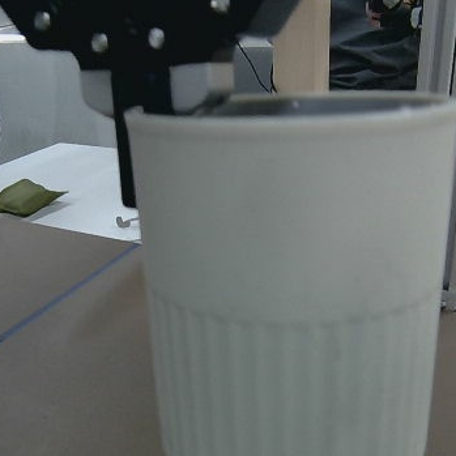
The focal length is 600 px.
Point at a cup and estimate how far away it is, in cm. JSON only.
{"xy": [293, 213], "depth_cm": 14.0}
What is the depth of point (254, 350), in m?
0.157
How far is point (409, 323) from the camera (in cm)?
16.2
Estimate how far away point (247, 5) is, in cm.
15.7
